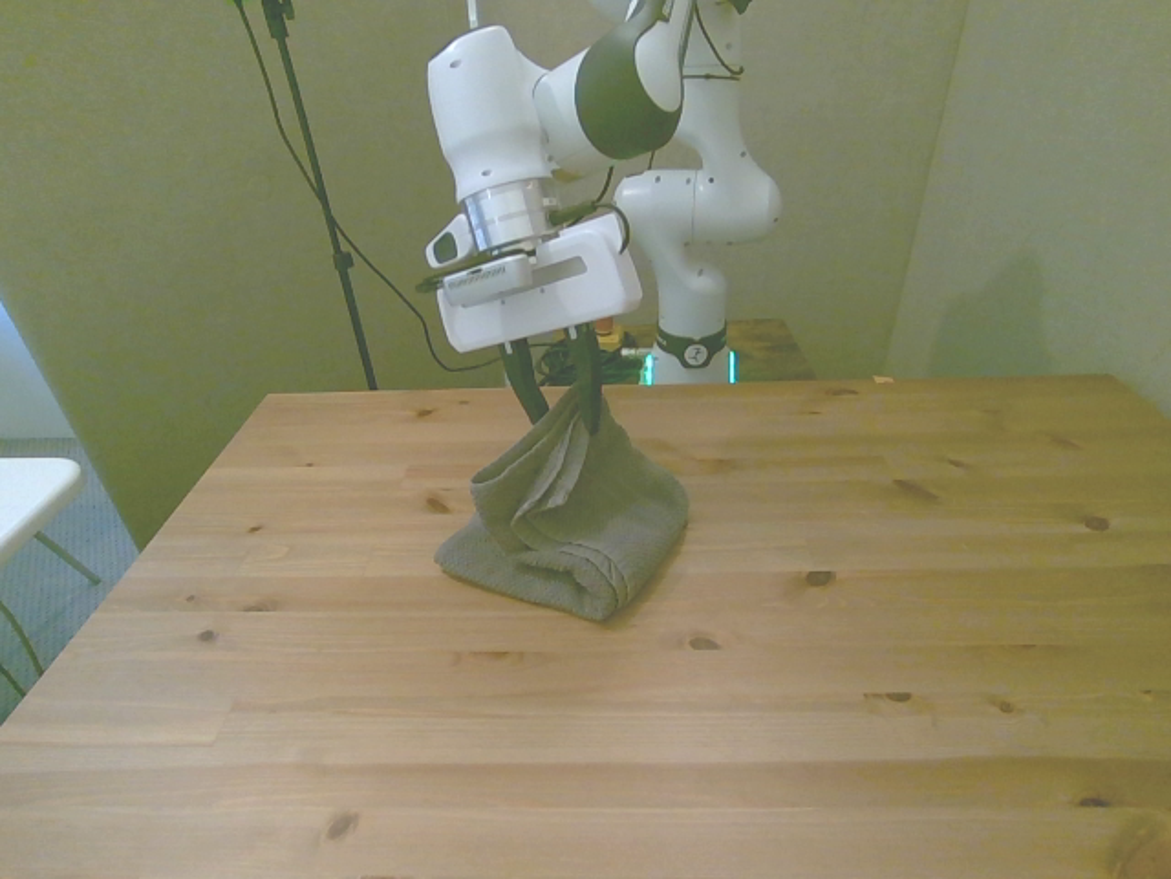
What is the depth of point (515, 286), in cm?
64.1
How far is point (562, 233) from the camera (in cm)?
59.9
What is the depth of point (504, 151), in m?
0.59
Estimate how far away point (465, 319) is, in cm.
67.8
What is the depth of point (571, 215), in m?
0.60
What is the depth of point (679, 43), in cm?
62.9
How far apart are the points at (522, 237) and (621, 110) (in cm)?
12.7
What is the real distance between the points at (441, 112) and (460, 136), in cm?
2.6
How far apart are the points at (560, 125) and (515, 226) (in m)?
0.10
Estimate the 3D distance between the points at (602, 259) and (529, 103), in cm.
14.9
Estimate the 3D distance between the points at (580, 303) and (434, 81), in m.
0.21
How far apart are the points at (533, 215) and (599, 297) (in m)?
0.09
